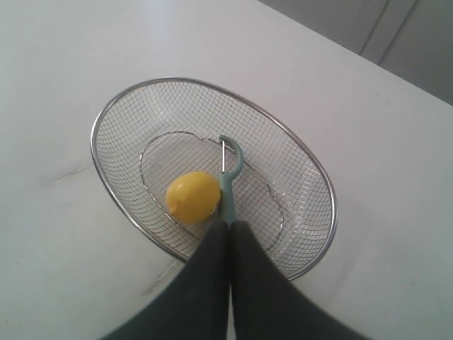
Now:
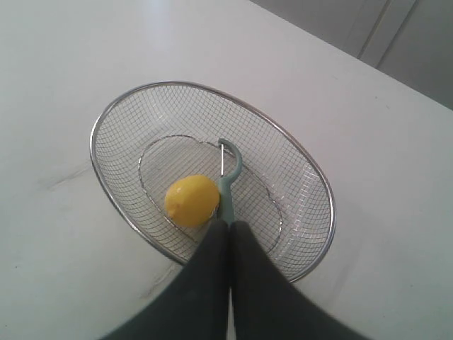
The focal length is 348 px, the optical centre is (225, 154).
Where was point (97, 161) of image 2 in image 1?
[98, 157]
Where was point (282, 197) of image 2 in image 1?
[283, 194]
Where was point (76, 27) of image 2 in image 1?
[76, 23]
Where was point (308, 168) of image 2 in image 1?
[310, 164]
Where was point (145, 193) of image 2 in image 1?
[146, 190]
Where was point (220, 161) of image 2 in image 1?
[221, 158]
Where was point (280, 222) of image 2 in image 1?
[281, 219]
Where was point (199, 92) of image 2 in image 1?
[200, 88]
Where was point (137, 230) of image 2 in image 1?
[138, 227]
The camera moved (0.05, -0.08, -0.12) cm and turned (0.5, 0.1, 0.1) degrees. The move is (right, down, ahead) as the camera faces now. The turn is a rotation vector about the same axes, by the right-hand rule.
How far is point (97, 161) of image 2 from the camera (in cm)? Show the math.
Match in image 1: (98, 157)
Lens distortion: small
With the camera's turn undone = (98, 157) rotated by (-0.5, -0.1, -0.1) degrees = (97, 160)
Disparity in y = 160 - 161 = -1 px, too small to triangulate
Estimated depth: about 42.4 cm
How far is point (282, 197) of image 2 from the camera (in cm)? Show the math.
Match in image 1: (283, 194)
Lens distortion: small
With the camera's turn undone = (283, 194) rotated by (-0.5, -0.1, -0.1) degrees = (283, 197)
Disparity in x = 283 - 282 = 1 px, too small to triangulate
Estimated depth: about 45.1 cm
